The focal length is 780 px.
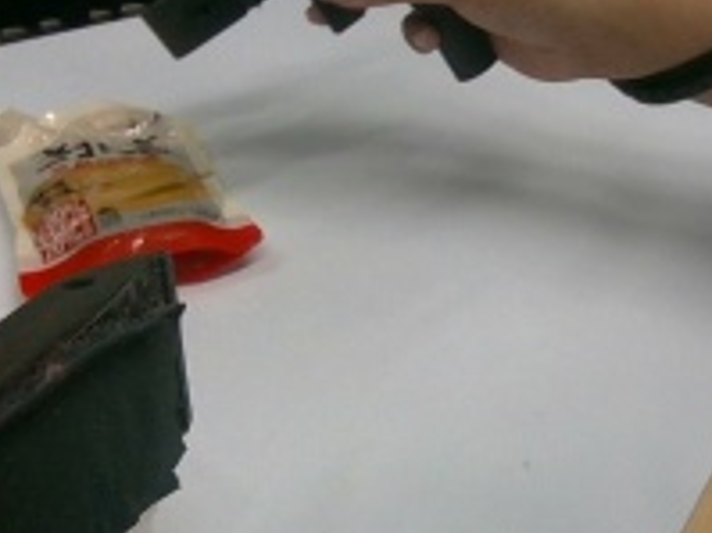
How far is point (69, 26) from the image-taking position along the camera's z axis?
97.14 inches

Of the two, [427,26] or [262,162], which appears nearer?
[427,26]

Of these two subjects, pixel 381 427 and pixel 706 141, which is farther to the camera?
pixel 706 141

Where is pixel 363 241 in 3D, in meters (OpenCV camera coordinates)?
(0.004, -0.011, 0.356)

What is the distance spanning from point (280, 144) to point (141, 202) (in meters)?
0.116

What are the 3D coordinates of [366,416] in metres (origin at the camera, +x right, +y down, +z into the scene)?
(0.004, 0.051, 0.265)

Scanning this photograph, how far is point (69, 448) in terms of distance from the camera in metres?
0.075

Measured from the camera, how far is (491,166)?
0.424 meters

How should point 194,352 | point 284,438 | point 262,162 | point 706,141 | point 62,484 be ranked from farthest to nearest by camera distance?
point 706,141
point 262,162
point 194,352
point 284,438
point 62,484

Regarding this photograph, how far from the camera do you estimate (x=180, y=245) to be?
31.8cm

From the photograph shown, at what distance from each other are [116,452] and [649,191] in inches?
14.82

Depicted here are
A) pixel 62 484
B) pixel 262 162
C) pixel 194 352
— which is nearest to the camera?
pixel 62 484

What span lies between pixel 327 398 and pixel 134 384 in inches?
7.49

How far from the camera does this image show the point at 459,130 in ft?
1.513

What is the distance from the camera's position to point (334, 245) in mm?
353

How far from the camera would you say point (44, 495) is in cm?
7.2

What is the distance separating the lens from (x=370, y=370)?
284mm

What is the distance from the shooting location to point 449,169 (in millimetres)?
417

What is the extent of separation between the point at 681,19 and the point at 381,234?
6.26 inches

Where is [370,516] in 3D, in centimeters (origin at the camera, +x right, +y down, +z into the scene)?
(0.5, 7.4, 23.1)

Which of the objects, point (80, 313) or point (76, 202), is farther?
point (76, 202)

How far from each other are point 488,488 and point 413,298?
0.100 m

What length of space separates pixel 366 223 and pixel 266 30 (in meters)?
0.286
